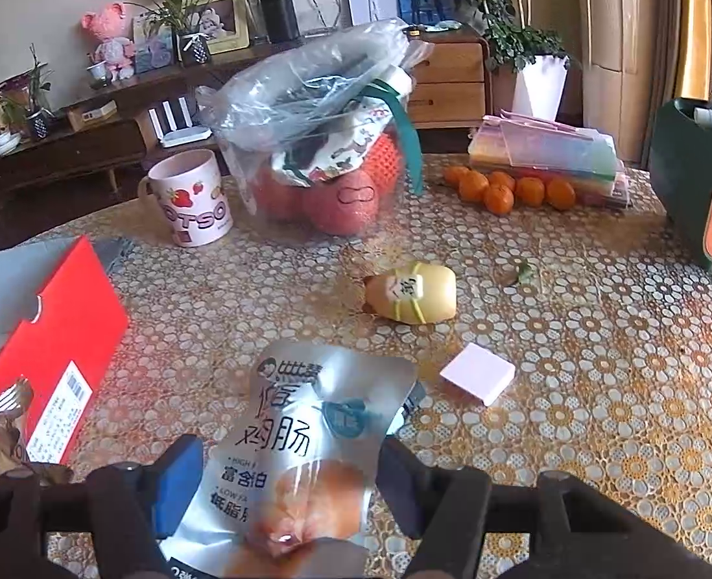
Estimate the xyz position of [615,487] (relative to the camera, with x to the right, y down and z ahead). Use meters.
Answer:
(0.170, 0.120, 0.258)

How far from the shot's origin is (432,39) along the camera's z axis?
58.17 inches

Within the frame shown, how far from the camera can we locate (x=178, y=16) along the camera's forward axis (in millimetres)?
1635

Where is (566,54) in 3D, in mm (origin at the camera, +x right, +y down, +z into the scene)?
(764, -832, 1454)

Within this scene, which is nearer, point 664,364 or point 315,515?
point 315,515

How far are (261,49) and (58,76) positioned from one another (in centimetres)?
109.1

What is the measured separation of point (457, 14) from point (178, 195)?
1599 millimetres

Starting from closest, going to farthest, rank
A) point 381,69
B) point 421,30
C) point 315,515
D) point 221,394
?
point 315,515
point 221,394
point 381,69
point 421,30

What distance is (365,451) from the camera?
139mm

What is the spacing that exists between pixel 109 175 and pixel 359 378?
7.086ft

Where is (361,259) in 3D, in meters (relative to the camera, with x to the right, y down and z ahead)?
(0.006, -0.029, 0.478)

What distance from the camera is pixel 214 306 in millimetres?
446

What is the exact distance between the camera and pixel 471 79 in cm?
152.9

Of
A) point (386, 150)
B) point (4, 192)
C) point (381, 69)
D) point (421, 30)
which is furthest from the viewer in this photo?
point (4, 192)

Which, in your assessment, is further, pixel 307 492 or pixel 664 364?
pixel 664 364

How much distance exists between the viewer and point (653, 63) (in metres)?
1.272

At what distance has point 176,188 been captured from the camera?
0.490m

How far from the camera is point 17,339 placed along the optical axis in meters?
0.277

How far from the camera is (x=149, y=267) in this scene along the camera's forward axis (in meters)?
0.519

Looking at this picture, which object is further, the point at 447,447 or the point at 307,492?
the point at 447,447

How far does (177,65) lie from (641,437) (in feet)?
6.630

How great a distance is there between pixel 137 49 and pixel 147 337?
192.0cm

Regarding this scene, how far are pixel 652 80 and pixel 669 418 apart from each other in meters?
1.530
